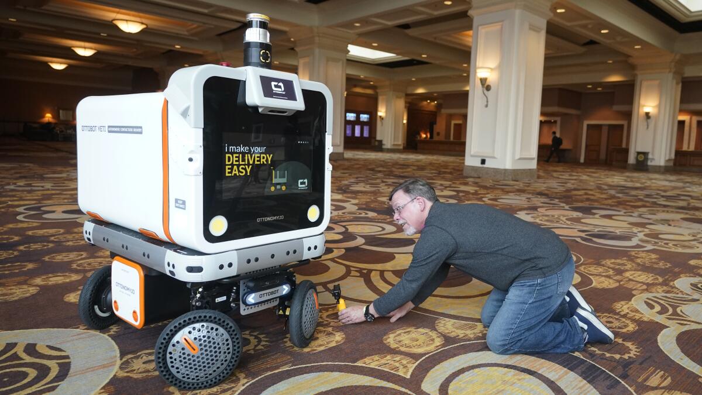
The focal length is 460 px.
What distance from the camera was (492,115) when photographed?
9.27 m

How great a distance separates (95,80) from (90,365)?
1054 inches

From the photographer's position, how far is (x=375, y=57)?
1872cm

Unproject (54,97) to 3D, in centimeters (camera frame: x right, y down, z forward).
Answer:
(-1513, -510, 2350)

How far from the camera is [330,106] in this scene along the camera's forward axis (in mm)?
1693

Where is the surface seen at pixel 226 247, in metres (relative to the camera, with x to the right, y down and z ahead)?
(-0.38, 0.15, 1.42)

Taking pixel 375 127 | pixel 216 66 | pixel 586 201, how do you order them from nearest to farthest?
pixel 216 66 → pixel 586 201 → pixel 375 127

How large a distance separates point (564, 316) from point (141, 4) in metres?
12.0

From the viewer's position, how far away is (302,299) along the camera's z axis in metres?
1.63

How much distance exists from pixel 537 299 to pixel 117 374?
147 cm

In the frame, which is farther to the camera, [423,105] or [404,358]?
[423,105]

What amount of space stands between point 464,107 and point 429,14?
545 inches

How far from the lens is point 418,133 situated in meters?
32.5

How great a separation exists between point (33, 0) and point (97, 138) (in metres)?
11.9

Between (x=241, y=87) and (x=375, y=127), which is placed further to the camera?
(x=375, y=127)

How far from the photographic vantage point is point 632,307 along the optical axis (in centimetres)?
223

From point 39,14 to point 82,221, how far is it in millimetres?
11802

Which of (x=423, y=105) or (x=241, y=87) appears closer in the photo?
(x=241, y=87)

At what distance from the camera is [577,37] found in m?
13.5

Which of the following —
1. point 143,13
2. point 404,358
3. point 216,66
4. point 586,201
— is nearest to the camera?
point 216,66

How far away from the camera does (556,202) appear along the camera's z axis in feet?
19.4

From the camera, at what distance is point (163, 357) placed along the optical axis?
52.9 inches

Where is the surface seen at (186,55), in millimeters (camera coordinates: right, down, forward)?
(-6368, -5494, 17891)
